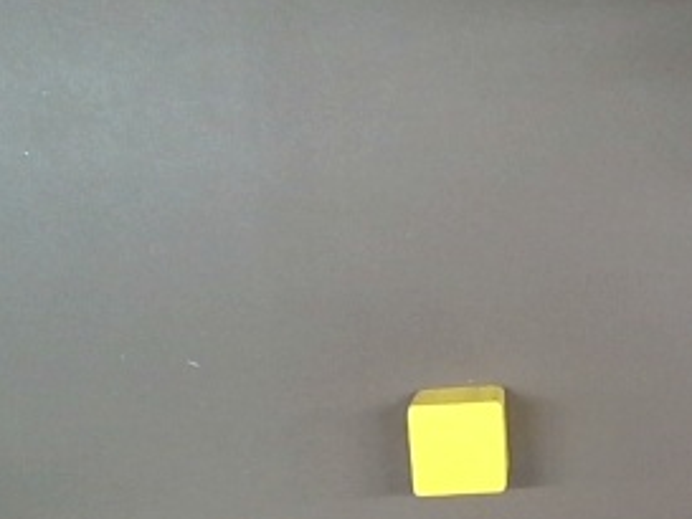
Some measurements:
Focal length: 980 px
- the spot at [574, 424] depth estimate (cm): 54.2
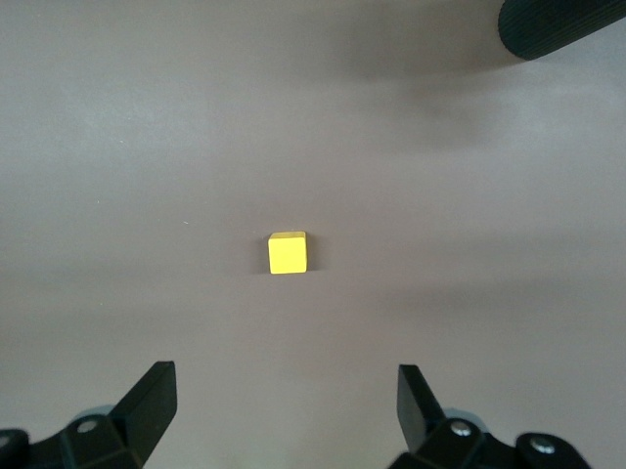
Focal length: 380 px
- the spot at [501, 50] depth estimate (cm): 51.3
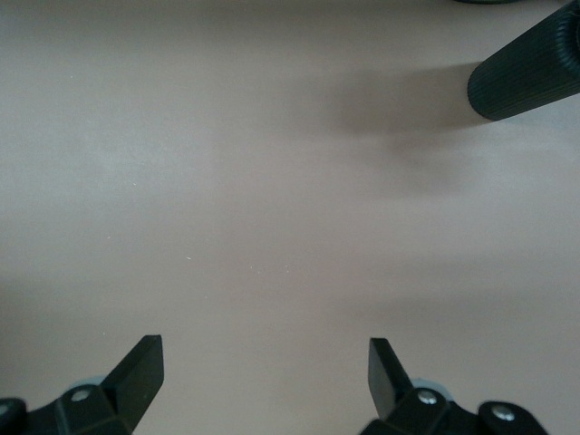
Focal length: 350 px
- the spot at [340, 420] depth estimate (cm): 58.8
